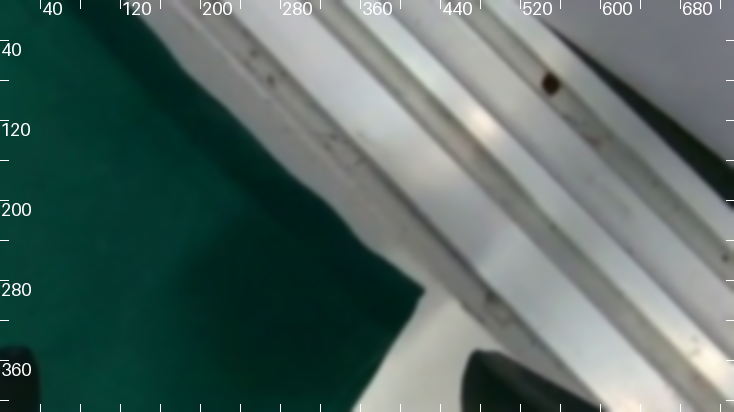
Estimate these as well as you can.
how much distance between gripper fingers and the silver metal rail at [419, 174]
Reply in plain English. Distance from the fingertips to the silver metal rail at [419, 174]: 0.132 meters.
